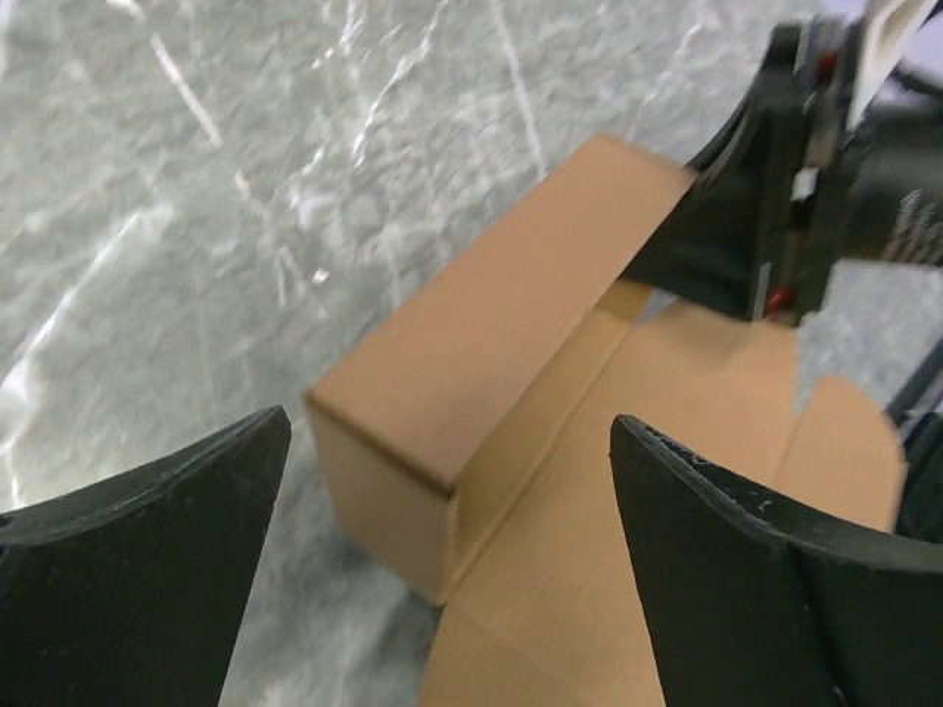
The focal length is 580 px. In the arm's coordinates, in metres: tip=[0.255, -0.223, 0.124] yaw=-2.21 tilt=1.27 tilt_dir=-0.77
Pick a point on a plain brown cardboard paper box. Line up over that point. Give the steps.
Plain brown cardboard paper box: at (463, 420)
Going straight down, the gripper lands at: (440, 429)
Offset right in the picture ≈ 0.008 m
Offset up in the picture ≈ 0.003 m
Picture right, in the arm's axes = (cos(yaw), sin(yaw)) = (cos(-2.21), sin(-2.21)) = (-0.597, -0.803)
Picture up, in the arm's axes = (-sin(yaw), cos(yaw)) = (0.803, -0.597)
Move = offset right · picture right + offset up · picture up = 0.008 · (-0.597, -0.803) + 0.003 · (0.803, -0.597) = (-0.002, -0.008) m
Target = tip + move = (0.255, -0.223) + (-0.002, -0.008) = (0.253, -0.231) m
Distance to move = √((-0.002)² + (-0.008)²) = 0.008 m
Lined up already (within 0.02 m)? 0.008 < 0.02, so yes
